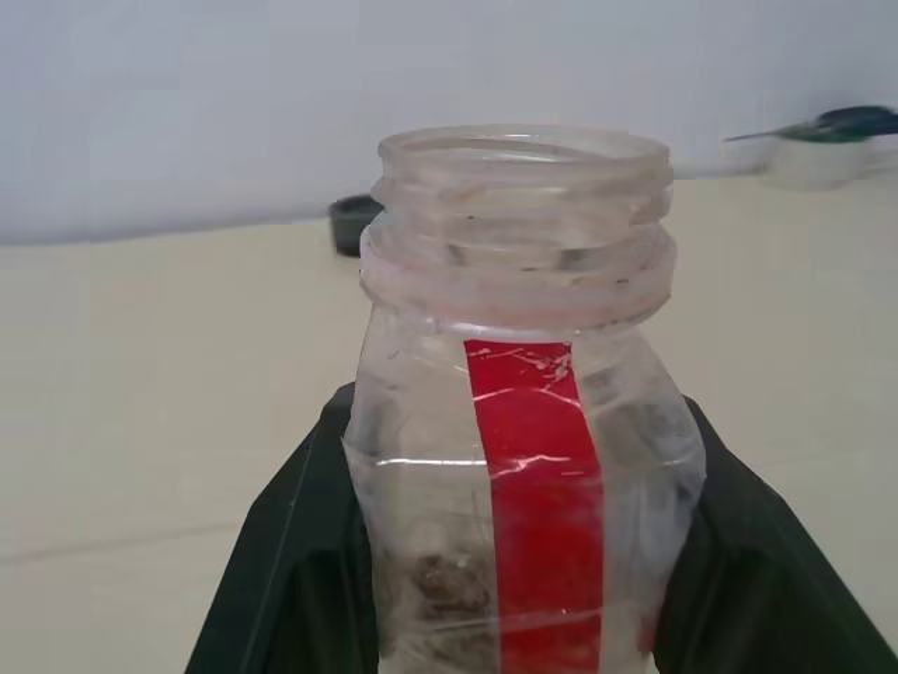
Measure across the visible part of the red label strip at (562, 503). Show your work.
Physical size ≈ 1.2 cm
Opposite edges: (492, 511), (603, 499)
Apparent size = √((603 − 492)² + (511 − 499)²) = 112 px
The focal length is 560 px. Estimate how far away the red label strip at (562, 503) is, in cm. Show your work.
Distance from the camera = focal length × physical size / apparent size = 560 × 1.2 / 112 = 6.0 cm
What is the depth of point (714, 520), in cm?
6.2
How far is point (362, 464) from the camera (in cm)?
6.4
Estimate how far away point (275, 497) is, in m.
0.067
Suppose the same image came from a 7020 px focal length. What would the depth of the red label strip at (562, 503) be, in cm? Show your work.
Distance from the camera = focal length × physical size / apparent size = 7020 × 1.2 / 112 = 75.2 cm
